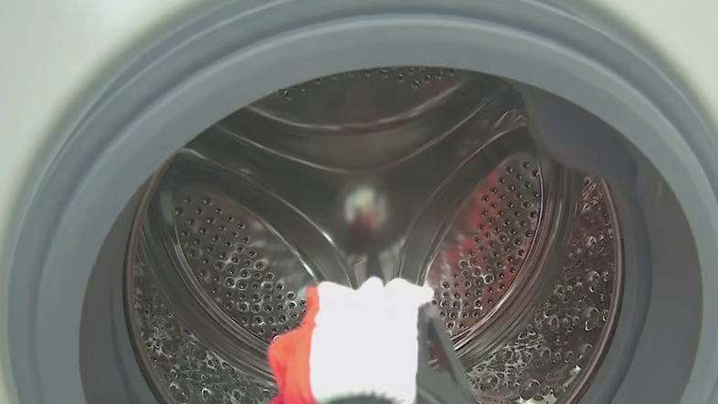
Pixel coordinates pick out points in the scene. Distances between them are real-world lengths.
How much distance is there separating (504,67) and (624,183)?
0.240 feet

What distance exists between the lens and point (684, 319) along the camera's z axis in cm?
16.6

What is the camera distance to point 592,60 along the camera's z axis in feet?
0.42

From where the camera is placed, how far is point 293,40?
0.12 m

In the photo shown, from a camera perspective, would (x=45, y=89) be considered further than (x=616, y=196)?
No

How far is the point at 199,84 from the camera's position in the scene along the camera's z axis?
0.12 m

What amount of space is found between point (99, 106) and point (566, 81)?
0.423ft

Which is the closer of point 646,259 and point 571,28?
point 571,28

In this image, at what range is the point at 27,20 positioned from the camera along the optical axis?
116mm

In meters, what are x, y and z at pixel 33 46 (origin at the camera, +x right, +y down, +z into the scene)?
(-0.080, -0.038, 0.118)

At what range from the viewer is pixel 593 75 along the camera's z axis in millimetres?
128

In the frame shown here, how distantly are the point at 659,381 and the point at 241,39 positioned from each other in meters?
0.21

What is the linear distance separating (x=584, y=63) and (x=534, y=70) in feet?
0.05

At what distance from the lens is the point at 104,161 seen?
130 mm

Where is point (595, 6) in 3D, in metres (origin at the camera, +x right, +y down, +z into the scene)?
(0.067, -0.056, 0.127)

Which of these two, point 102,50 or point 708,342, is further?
point 708,342

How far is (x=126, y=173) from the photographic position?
0.433 feet

